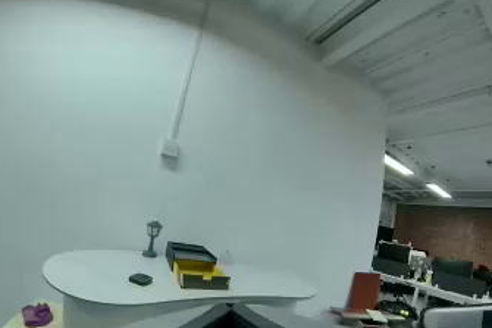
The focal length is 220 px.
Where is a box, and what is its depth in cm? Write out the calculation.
Location: (194, 255)
Endpoints: (166, 255), (216, 257)
Span in the image = sqrt((216 - 166)^2 + (257 - 255)^2) = 50 px
Actual span ≈ 24.1 cm
Depth = focal length * actual span / span in the image = 220 * 24.1 / 50 = 106.0 cm
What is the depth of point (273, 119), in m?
1.473
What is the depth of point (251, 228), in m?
1.406
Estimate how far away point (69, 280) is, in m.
0.590
